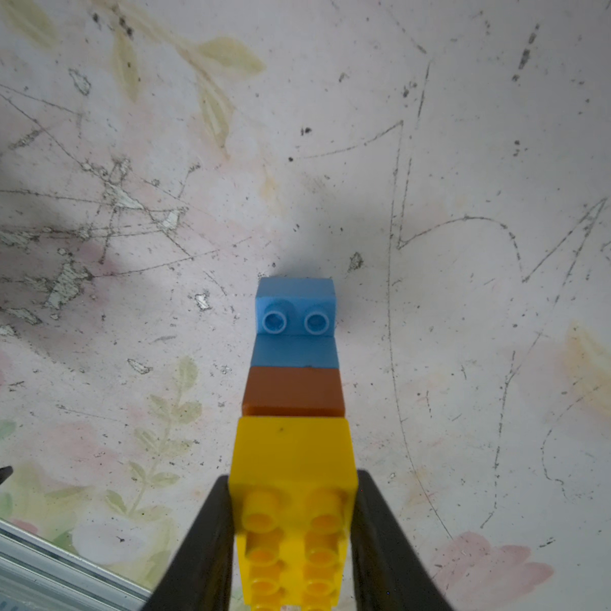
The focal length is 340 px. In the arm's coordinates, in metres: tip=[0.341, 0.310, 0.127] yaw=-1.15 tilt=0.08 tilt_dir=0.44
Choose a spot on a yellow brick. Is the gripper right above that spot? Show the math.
Yellow brick: pixel (293, 467)
Spot straight below the gripper: (289, 495)
Error right in the image ~ 0.001 m
Error up in the image ~ 0.013 m
Image right, in the arm's axes = (cos(yaw), sin(yaw)) = (cos(-1.15), sin(-1.15)) = (0.408, -0.913)
Image up, in the arm's axes = (-sin(yaw), cos(yaw)) = (0.913, 0.408)
Move = error right * image right + error up * image up = 0.001 * (0.408, -0.913) + 0.013 * (0.913, 0.408) = (0.012, 0.004) m
Target = tip + move = (0.341, 0.310) + (0.012, 0.004) = (0.353, 0.314) m
Distance to move = sqrt(0.012**2 + 0.004**2) = 0.013 m
Lined up (within 0.02 m)? 0.013 < 0.02, so yes
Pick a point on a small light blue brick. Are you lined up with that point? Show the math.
Small light blue brick: pixel (293, 302)
Spot straight below the gripper: (289, 495)
Error right in the image ~ 0.001 m
Error up in the image ~ 0.031 m
Image right, in the arm's axes = (cos(yaw), sin(yaw)) = (cos(-1.15), sin(-1.15)) = (0.408, -0.913)
Image up, in the arm's axes = (-sin(yaw), cos(yaw)) = (0.913, 0.408)
Move = error right * image right + error up * image up = 0.001 * (0.408, -0.913) + 0.031 * (0.913, 0.408) = (0.029, 0.012) m
Target = tip + move = (0.341, 0.310) + (0.029, 0.012) = (0.370, 0.322) m
Distance to move = sqrt(0.029**2 + 0.012**2) = 0.031 m
Lined up (within 0.02 m)? 0.031 >= 0.02, so no
